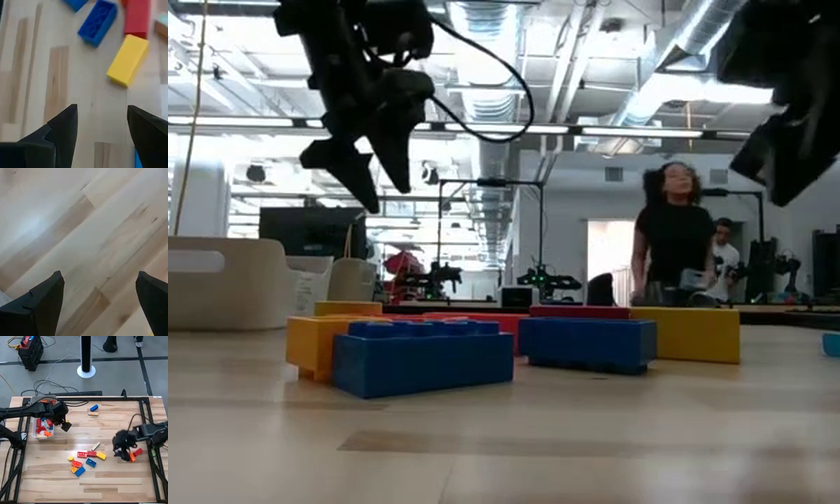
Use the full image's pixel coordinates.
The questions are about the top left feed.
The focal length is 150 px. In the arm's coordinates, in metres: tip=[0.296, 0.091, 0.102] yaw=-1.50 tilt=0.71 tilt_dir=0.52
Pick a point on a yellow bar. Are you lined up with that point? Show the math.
Yellow bar: pixel (128, 59)
Going straight down, the gripper lands at: (124, 118)
Gap right in the picture ≈ 0.014 m
Gap up in the picture ≈ 0.070 m
Picture right, in the arm's axes = (cos(yaw), sin(yaw)) = (cos(-1.50), sin(-1.50)) = (0.071, -0.997)
Picture up, in the arm's axes = (-sin(yaw), cos(yaw)) = (0.997, 0.071)
Move = gap right × picture right + gap up × picture up = 0.014 × (0.071, -0.997) + 0.070 × (0.997, 0.071) = (0.071, -0.009) m
New position = tip + move = (0.296, 0.091) + (0.071, -0.009) = (0.367, 0.082) m
Distance to move = √(0.071² + (-0.009)²) = 0.072 m
Lined up (within 0.02 m)? 0.072 ≥ 0.02, so no
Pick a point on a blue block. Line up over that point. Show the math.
Blue block: pixel (98, 23)
Going straight down, the gripper lands at: (124, 118)
Gap right in the picture ≈ -0.025 m
Gap up in the picture ≈ 0.136 m
Picture right, in the arm's axes = (cos(yaw), sin(yaw)) = (cos(-1.50), sin(-1.50)) = (0.071, -0.997)
Picture up, in the arm's axes = (-sin(yaw), cos(yaw)) = (0.997, 0.071)
Move = gap right × picture right + gap up × picture up = -0.025 × (0.071, -0.997) + 0.136 × (0.997, 0.071) = (0.134, 0.035) m
New position = tip + move = (0.296, 0.091) + (0.134, 0.035) = (0.430, 0.126) m
Distance to move = √(0.134² + 0.035²) = 0.138 m
Lined up before moving (within 0.02 m)? 0.138 ≥ 0.02, so no
